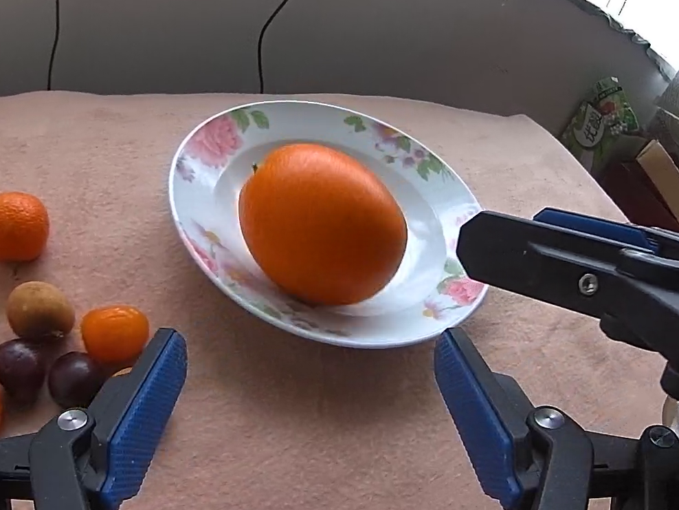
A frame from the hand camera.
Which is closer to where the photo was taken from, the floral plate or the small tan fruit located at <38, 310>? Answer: The small tan fruit.
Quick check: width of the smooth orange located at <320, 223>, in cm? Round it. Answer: 7 cm.
